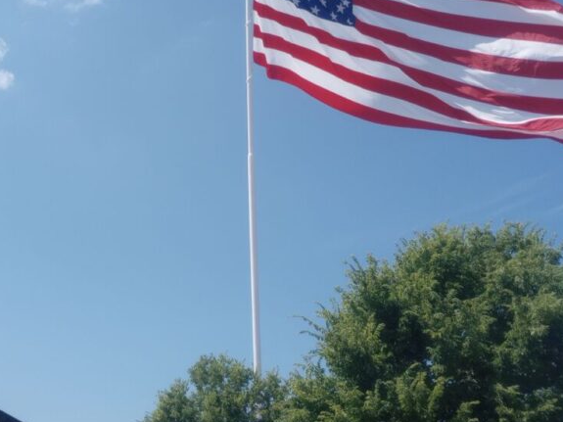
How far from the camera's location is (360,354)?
16.8 meters

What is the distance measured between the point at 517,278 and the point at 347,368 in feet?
15.4

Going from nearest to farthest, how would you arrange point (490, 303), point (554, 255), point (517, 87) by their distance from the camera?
point (517, 87) < point (490, 303) < point (554, 255)

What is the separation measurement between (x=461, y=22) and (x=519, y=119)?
229cm

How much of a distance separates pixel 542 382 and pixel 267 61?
28.7 feet

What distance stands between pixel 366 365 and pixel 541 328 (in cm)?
358

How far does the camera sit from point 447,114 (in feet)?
50.0

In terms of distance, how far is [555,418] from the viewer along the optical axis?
17143 mm

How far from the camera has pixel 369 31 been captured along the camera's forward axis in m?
15.9

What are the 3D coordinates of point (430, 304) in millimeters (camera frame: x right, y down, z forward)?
(3000, 1909, 17343)

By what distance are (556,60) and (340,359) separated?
6.90m

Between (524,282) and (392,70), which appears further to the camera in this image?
(524,282)

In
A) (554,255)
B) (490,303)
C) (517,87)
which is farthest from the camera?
(554,255)

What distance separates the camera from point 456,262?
19432 mm

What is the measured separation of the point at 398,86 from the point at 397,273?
5051 mm

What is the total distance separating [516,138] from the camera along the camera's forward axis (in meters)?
14.8

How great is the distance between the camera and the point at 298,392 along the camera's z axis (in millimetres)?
17421

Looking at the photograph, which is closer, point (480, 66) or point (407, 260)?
point (480, 66)

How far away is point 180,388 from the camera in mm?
25231

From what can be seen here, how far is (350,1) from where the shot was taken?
53.2ft

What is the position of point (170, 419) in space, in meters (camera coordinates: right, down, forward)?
(-3.26, 6.15, 24.47)

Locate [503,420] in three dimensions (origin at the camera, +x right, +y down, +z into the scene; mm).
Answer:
(4052, 3844, 15778)

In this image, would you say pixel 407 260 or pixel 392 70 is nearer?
pixel 392 70
